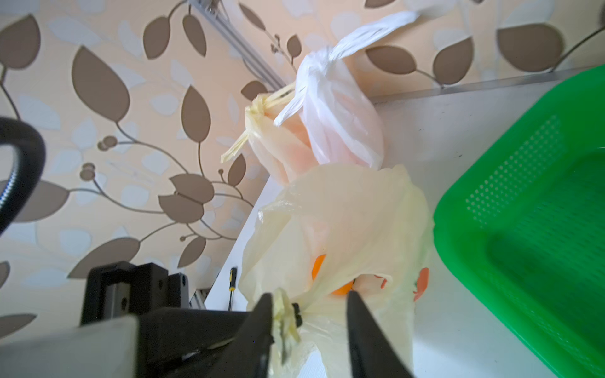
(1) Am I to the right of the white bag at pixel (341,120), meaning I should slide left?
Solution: No
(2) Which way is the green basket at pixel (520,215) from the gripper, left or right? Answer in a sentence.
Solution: I'd say right.
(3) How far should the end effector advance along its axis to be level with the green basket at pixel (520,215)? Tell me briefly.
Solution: Around 17.3cm forward.
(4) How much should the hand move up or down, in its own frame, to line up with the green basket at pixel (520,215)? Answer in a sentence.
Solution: Shift 7.1cm down.
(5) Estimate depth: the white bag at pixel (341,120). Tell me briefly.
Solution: Roughly 37.7cm from the viewpoint.
